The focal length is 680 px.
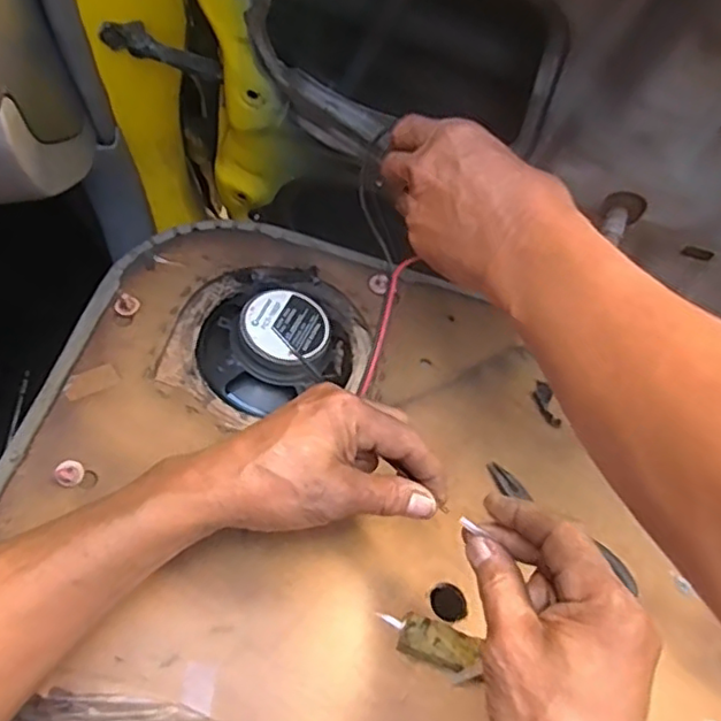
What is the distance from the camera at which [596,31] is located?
0.388m

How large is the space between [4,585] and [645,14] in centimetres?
42.1

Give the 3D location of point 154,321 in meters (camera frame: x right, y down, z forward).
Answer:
(-0.157, -0.030, 0.497)

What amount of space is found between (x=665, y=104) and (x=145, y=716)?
0.430m

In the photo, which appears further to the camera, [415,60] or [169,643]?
[415,60]

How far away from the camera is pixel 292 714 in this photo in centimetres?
37.6

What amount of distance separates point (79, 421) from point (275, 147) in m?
0.262

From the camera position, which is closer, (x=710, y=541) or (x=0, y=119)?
(x=710, y=541)

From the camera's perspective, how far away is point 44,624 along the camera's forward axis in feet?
1.016

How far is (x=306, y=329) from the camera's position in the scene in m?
0.507

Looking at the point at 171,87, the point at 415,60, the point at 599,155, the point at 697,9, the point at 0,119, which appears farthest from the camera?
the point at 171,87

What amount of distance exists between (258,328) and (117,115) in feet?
0.773

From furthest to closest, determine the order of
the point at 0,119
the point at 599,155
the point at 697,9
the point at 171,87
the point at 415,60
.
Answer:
the point at 171,87
the point at 415,60
the point at 599,155
the point at 697,9
the point at 0,119

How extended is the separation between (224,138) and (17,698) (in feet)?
1.435

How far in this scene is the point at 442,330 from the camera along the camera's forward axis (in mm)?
564

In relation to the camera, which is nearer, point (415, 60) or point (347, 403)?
point (347, 403)

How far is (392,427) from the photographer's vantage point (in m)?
0.382

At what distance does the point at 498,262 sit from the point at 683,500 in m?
0.170

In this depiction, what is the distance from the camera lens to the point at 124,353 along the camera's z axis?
47.6 cm

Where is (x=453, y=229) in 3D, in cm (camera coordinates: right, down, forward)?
(4.7, -7.0, 37.4)

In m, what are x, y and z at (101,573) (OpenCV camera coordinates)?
(-0.132, 0.108, 0.327)

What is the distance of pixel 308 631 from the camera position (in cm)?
40.2

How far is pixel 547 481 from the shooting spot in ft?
1.675
